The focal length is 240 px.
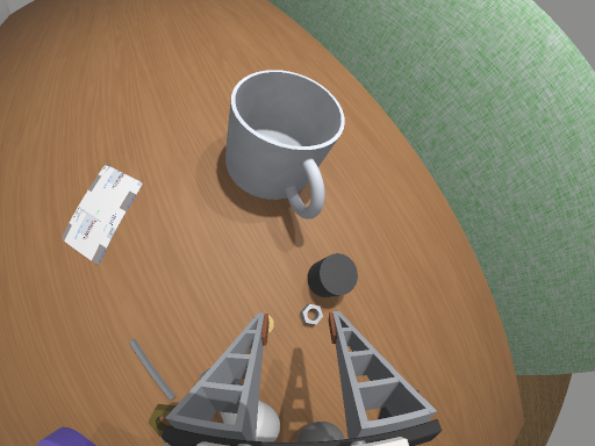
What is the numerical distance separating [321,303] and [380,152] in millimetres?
206

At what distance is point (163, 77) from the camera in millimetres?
240

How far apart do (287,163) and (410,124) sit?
1.385 ft

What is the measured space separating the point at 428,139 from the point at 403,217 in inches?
11.20

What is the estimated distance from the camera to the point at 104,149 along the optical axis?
18.9 cm

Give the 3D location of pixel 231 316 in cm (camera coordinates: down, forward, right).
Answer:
(7.5, 18.0, -5.3)

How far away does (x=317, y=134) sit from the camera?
0.226 metres

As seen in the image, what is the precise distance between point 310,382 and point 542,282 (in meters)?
0.496

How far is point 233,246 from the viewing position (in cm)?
20.0

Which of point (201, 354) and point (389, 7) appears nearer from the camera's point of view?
point (201, 354)

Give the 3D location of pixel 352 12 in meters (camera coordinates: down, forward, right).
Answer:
(-0.502, 0.414, 0.131)

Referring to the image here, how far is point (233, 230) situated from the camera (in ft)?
0.672

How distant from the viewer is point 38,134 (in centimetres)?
16.2

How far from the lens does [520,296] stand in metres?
0.353

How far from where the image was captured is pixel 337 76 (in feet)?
1.100

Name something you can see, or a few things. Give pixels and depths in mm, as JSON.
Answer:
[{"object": "ball", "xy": [320, 432], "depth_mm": 137}, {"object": "nut", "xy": [316, 317], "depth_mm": 194}, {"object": "card", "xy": [101, 213], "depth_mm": 170}, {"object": "cap", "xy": [332, 275], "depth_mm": 186}, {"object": "mug", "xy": [285, 121], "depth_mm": 242}]

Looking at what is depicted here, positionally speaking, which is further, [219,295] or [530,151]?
[530,151]

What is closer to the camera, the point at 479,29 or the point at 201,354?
the point at 201,354
